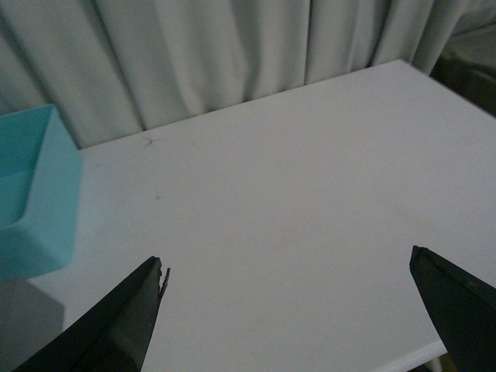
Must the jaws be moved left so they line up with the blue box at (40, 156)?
yes

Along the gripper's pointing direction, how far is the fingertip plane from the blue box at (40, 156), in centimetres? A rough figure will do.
26 centimetres

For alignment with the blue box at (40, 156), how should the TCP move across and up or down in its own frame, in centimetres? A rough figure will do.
26 centimetres to the left / 8 centimetres down

